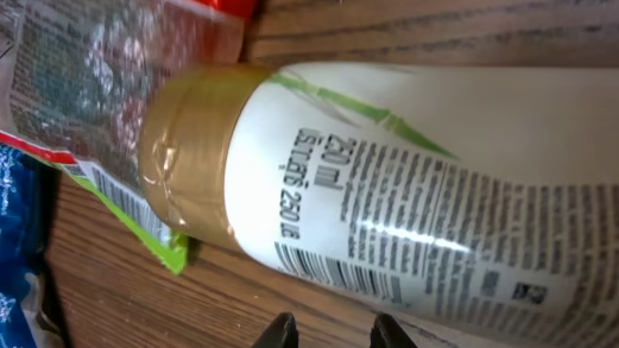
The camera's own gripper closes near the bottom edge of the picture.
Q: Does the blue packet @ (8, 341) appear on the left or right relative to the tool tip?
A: Left.
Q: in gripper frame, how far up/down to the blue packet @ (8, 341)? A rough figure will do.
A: Down 8 cm.
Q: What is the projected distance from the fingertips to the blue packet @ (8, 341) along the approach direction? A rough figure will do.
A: 8 cm.
